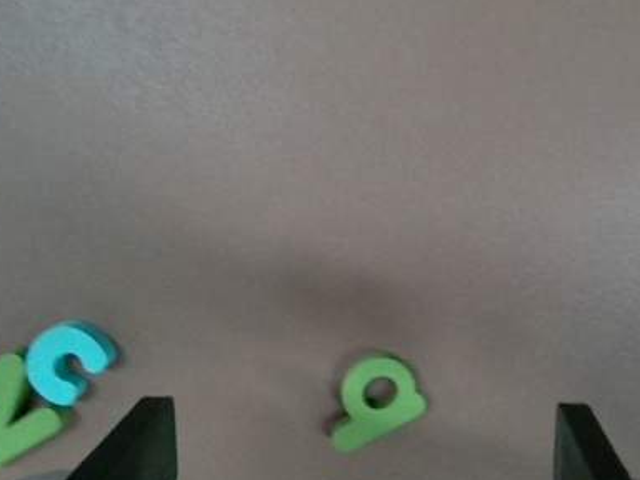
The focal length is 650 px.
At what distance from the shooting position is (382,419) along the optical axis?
214 mm

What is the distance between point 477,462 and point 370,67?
138 mm

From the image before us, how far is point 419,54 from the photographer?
207 millimetres

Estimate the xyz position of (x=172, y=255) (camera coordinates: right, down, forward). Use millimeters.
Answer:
(-48, 5, 222)

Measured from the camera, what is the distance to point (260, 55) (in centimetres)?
21.2

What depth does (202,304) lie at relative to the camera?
0.22m

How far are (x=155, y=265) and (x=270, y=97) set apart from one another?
67mm

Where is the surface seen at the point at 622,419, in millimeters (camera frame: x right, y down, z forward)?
(104, 62, 215)

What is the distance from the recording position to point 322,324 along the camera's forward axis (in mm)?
220

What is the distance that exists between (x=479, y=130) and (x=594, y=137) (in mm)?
39

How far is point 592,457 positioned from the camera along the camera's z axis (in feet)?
0.40

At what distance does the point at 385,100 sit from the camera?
0.689ft

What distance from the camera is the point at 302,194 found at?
216 millimetres

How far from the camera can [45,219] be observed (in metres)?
0.22

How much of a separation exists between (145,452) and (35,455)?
10.7 cm

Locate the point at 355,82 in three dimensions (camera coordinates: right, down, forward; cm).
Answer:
(1.2, -5.2, 21.0)

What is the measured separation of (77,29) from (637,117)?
18.7 cm

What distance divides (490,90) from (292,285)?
9.2 cm
